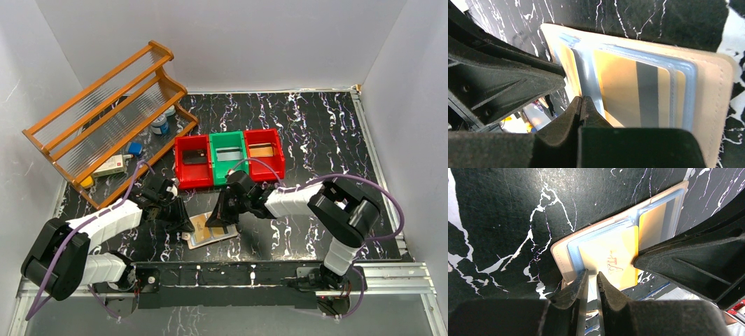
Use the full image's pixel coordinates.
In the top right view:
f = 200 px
* **farther item, the card holder at (715, 97) vs pixel (540, 100):** Pixel (540, 100)
* **deeper object, pixel (661, 77) vs pixel (600, 31):** Pixel (600, 31)
* **pixel (545, 160) z-depth:** 0.041 meters
* **deeper of pixel (468, 45) and pixel (677, 91):** Pixel (468, 45)
* **depth to pixel (663, 100):** 0.111 meters
* **3D dist the card holder at (715, 97) to pixel (540, 100):** 0.339 meters
